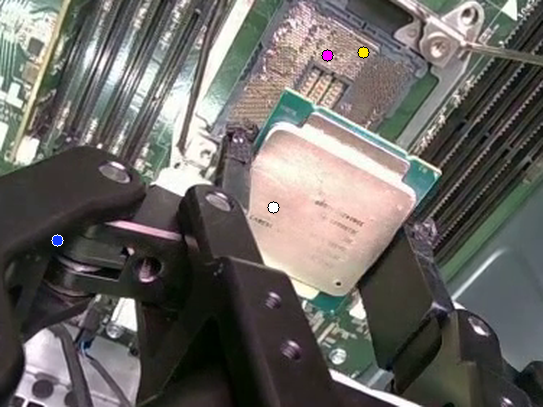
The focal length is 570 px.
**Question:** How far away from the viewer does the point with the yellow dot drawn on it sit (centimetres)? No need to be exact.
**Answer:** 19 cm or so.

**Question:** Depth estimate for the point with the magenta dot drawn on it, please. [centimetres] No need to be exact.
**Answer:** 19 cm, roughly.

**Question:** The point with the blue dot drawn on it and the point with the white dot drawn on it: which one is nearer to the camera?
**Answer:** The point with the blue dot drawn on it sits closer.

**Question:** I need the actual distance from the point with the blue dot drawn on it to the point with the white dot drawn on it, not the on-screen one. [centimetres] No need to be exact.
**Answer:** 7 cm

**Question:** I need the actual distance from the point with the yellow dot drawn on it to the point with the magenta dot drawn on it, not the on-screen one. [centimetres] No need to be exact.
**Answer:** Around 1 cm, point to point.

